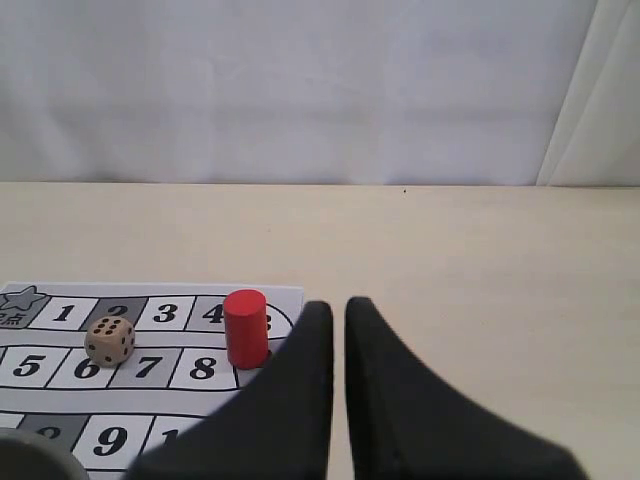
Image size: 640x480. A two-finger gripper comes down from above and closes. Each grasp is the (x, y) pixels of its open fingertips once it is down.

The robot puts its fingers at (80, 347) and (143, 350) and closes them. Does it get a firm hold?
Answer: Yes

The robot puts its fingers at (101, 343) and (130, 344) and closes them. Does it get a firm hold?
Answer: No

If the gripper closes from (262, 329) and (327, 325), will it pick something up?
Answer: No

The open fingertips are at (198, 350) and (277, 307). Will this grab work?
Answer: Yes

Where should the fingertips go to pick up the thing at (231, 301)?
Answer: [[211, 335], [279, 329]]

